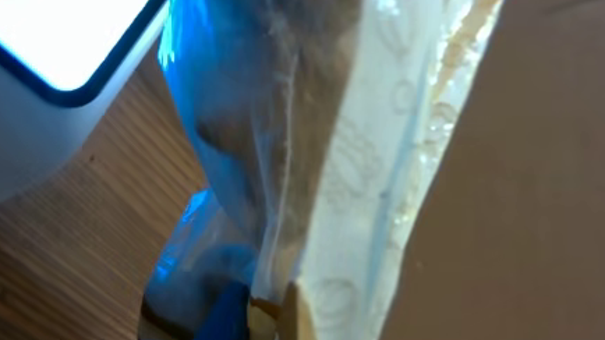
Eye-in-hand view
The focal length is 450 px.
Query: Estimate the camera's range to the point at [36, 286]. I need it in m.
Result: 0.194 m.
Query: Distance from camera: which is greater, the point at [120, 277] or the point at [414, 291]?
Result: The point at [414, 291].
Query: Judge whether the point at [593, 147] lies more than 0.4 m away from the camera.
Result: No.
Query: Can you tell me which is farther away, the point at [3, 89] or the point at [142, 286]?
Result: The point at [142, 286].
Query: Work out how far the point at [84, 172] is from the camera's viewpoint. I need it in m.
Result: 0.227 m.
